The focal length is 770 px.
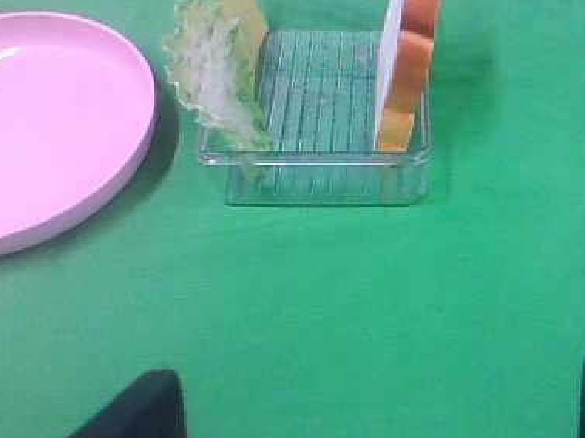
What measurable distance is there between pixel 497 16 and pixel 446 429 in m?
0.34

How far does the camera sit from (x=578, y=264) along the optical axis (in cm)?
41.8

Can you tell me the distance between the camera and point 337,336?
404 mm

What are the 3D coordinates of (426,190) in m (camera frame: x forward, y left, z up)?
(0.462, -0.081, 0.017)

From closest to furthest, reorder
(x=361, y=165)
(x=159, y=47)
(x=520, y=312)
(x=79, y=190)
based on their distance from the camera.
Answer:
(x=520, y=312) → (x=361, y=165) → (x=79, y=190) → (x=159, y=47)

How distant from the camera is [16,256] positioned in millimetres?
459

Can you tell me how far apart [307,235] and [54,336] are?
145 mm

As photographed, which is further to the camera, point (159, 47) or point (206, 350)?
point (159, 47)

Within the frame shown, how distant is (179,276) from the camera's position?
0.44 metres

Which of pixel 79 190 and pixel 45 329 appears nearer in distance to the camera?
pixel 45 329

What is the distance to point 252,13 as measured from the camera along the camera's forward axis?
0.56 meters

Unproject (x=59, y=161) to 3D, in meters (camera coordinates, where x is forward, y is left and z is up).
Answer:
(0.501, 0.144, 0.036)

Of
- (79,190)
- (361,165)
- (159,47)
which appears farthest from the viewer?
(159,47)

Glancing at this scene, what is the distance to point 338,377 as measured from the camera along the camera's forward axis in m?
0.39

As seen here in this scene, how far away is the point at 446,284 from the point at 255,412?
0.405 ft

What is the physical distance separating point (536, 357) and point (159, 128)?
0.927ft

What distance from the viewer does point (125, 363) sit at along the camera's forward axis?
16.03 inches

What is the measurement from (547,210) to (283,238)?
0.16m

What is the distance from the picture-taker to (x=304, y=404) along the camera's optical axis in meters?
0.38

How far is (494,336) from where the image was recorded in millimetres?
394

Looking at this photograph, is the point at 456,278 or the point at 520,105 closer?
the point at 456,278

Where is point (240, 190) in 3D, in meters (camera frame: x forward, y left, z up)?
(0.466, 0.031, 0.017)

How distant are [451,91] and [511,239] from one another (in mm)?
133
